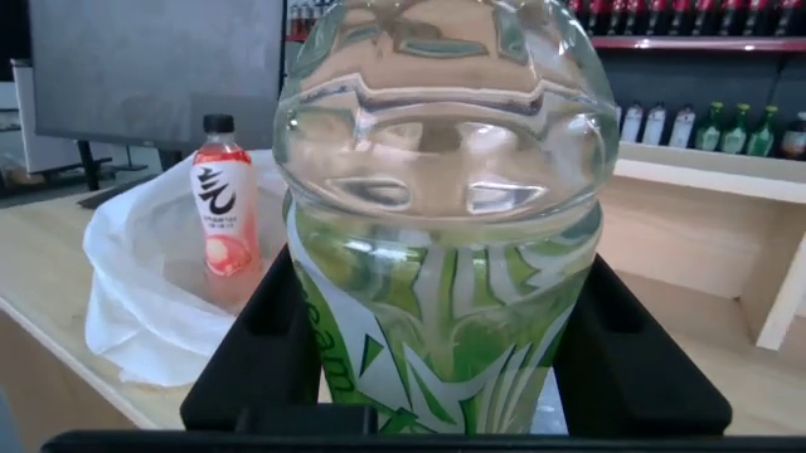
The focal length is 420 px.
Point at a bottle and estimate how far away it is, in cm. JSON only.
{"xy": [222, 174], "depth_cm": 42.3}
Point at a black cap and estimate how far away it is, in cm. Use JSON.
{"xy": [219, 121], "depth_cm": 42.6}
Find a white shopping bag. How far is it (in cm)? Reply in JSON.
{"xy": [155, 331], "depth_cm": 38.4}
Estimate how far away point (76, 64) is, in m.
0.786
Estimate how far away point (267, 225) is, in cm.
49.0
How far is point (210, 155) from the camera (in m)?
0.420
